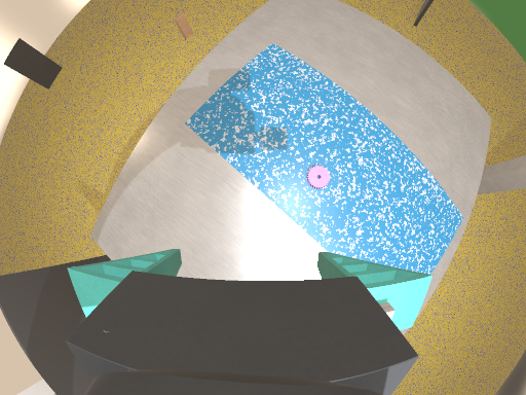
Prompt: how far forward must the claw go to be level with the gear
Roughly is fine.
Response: The gear: 27 centimeters.

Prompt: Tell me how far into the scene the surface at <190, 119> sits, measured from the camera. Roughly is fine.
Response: Close to 41 centimeters.

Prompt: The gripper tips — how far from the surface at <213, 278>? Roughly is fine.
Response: It measures 32 centimeters.

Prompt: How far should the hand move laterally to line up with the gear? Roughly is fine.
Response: That's 12 centimeters to the right.

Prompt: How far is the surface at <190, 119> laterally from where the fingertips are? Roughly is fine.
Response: About 13 centimeters to the left, I think.

